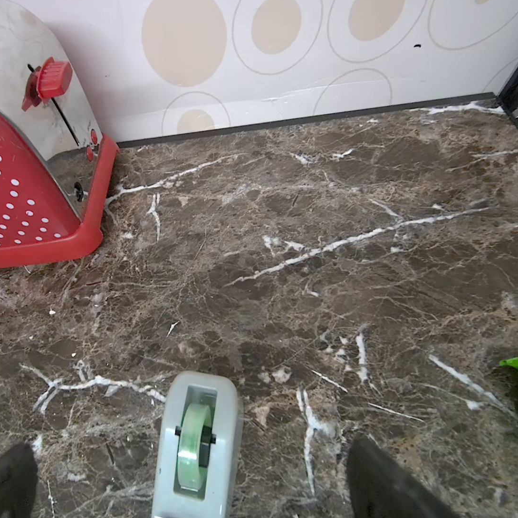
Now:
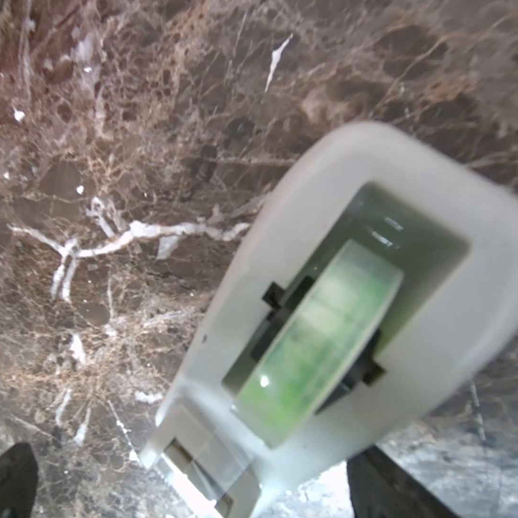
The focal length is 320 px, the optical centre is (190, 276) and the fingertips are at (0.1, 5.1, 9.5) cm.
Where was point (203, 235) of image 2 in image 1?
[130, 388]
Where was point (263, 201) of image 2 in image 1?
[158, 377]
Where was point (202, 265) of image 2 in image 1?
[126, 402]
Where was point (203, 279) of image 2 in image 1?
[125, 409]
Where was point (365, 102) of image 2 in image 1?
[198, 350]
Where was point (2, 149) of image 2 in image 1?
[34, 324]
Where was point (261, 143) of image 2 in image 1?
[162, 354]
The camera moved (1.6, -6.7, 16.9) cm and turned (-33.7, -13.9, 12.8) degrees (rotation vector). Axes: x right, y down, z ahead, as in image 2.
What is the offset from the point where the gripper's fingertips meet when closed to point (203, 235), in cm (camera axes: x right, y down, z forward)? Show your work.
Same point in image 1: (130, 388)
Lens distortion: small, but non-square pixels can throw off triangulation
Depth ~ 13.4 cm
Right of the camera = (x - centre x) * depth / focal length = (203 - 190) * 13.4 / 320 = 0.5 cm
Down from the camera = (y - centre y) * depth / focal length = (235 - 276) * 13.4 / 320 = -1.7 cm
From the fingertips = (right, down, depth) - fingertips = (0.5, -1.7, 13.4) - (0.1, 5.1, 9.5) = (0.4, -6.8, 3.9) cm
Between the fingers? no
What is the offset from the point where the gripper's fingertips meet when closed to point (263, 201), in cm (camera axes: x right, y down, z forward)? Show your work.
Same point in image 1: (158, 377)
Lens distortion: small
Corrected for the turn = (158, 377) rotated by (33.7, 13.9, -12.8) degrees = (239, 179)
Parallax in x = 239 - 263 = -24 px
Pixels from centre = 239 - 190 = 49 px
Depth = (focal length * move right - pixels from centre * move ahead) / parallax = (320 * 1.6 - 49 * 16.9) / (-24) = (512 - 828.1) / (-24) = -316.1 / (-24) = 13.2 cm
Right of the camera ~ 3.0 cm
Down from the camera ~ -2.9 cm
From the fingertips = (right, down, depth) - fingertips = (3.0, -2.9, 13.2) - (0.1, 5.1, 9.5) = (2.9, -8.0, 3.7) cm
Between the fingers? no
